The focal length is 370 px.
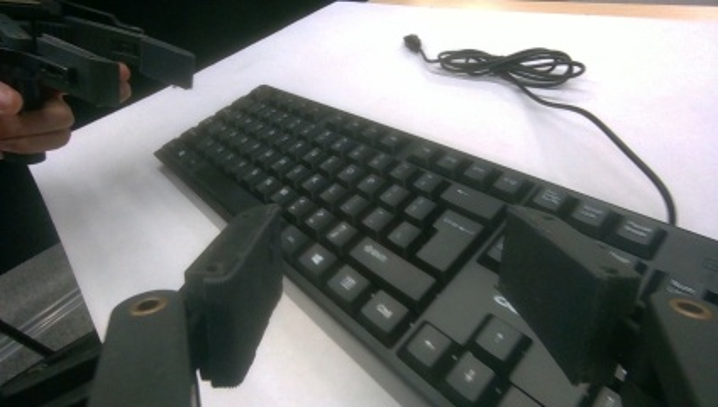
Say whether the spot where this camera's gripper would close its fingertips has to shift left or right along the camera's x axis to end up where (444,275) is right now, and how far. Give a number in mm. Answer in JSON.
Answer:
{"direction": "right", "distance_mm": 31}

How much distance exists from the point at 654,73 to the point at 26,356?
1432 millimetres

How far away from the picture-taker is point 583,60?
0.316 meters

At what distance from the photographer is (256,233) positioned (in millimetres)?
72

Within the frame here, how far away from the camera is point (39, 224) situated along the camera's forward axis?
117.1 centimetres

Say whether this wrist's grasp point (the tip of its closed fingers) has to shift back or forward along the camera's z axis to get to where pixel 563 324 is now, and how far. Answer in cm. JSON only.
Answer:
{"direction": "back", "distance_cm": 3.9}

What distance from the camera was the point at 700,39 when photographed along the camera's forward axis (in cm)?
29.9

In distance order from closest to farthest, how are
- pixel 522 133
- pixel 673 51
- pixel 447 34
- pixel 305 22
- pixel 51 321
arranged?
pixel 522 133, pixel 673 51, pixel 447 34, pixel 305 22, pixel 51 321

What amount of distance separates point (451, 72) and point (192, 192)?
0.839 feet

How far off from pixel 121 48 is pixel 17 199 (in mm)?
1212

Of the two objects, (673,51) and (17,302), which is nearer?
(673,51)

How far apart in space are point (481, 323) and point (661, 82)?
0.252 m

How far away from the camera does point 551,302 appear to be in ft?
0.254

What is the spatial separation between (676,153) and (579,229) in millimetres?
106

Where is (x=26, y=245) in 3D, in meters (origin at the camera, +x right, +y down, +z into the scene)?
(-1.054, 0.132, 1.160)

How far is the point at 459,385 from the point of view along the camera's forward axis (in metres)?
0.134

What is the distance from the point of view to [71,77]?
0.188m

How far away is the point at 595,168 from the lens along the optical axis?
22.3 cm

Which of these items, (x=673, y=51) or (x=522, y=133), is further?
(x=673, y=51)

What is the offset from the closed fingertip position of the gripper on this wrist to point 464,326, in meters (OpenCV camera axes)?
(0.035, 0.044, 0.039)

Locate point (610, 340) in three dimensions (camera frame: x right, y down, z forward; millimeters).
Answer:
(45, 25, 66)

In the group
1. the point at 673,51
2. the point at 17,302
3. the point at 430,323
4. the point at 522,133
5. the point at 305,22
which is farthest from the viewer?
the point at 17,302

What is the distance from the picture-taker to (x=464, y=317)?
0.155 metres

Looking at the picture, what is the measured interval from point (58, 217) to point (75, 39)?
15.5cm

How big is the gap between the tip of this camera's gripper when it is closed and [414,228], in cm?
8.1

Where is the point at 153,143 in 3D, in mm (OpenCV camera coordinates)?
(-210, -62, 375)

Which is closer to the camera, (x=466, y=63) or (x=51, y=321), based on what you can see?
(x=466, y=63)
